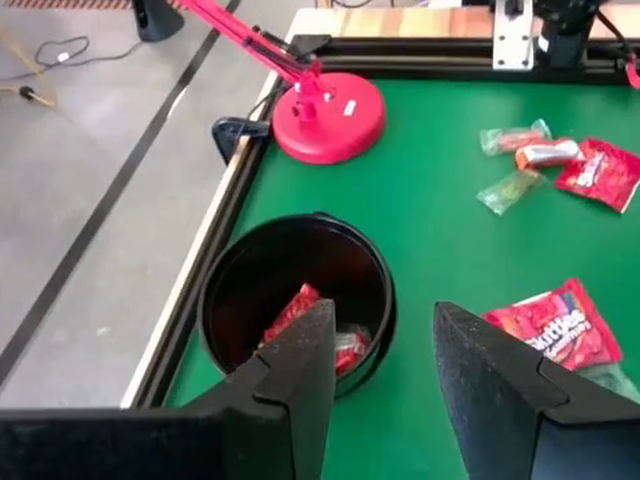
Seen from the wrist camera, the black cup located at x=303, y=248 is offset from the fingertips by 50 millimetres left.
Looking down the gripper's axis, the fingertips are behind the black cup located at x=303, y=248 by 267 millimetres.
